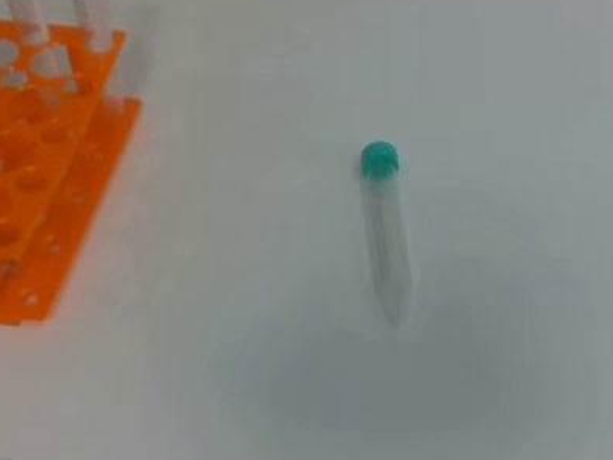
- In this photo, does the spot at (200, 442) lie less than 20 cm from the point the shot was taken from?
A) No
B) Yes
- A)
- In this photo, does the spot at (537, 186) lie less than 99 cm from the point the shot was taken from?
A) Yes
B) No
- A)
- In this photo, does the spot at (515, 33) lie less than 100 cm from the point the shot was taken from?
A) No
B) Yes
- B)
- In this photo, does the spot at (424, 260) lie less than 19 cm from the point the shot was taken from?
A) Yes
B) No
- B)
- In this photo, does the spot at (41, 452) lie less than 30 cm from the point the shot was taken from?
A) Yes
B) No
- B)
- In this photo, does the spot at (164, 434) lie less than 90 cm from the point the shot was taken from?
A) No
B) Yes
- B)
